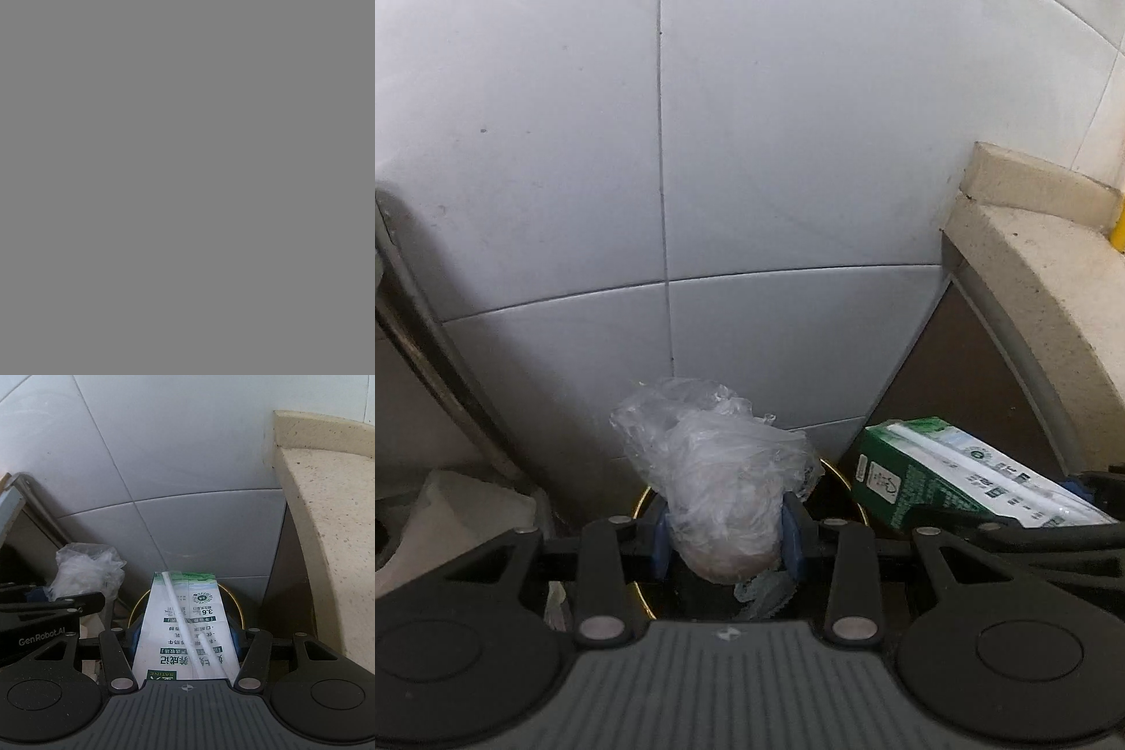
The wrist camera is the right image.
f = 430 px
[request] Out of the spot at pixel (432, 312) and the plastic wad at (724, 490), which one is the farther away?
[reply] That's the spot at pixel (432, 312).
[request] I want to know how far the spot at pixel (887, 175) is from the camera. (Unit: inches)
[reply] Somewhere near 10 in.
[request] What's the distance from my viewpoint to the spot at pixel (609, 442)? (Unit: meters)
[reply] It's roughly 0.42 m from the lens.
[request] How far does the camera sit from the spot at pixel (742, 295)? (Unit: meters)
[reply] Depth: 0.30 m.
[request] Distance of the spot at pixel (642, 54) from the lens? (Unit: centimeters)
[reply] 15 cm from the camera.
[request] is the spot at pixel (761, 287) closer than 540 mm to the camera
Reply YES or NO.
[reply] YES
